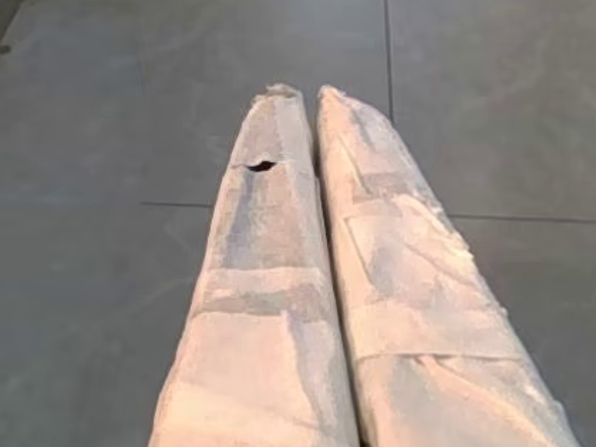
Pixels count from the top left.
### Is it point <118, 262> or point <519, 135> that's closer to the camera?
Point <118, 262>

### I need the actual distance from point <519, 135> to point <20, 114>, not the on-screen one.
Approx. 2 ft

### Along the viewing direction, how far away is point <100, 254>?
Approx. 4 ft

